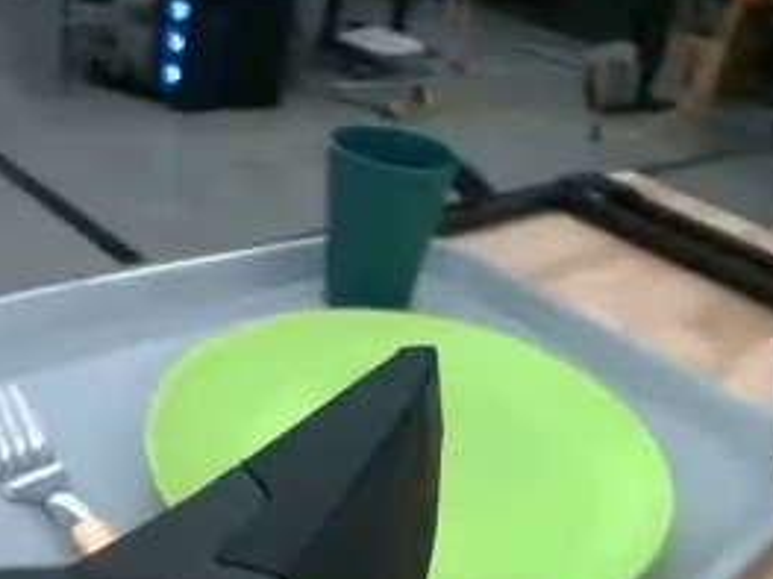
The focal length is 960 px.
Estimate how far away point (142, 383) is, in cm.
50.2
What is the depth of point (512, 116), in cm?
466.0
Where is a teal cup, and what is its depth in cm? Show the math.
Pixel: (389, 163)
Endpoints: (327, 215), (439, 220)
Size in pixels = sqrt((439 - 327)^2 + (220 - 215)^2) = 112 px
Actual size ≈ 7.0 cm
Distance = focal length * actual size / size in pixels = 960 * 7.0 / 112 = 60.0 cm
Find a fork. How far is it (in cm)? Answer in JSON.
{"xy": [19, 459], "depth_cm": 42.7}
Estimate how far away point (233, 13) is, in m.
3.984
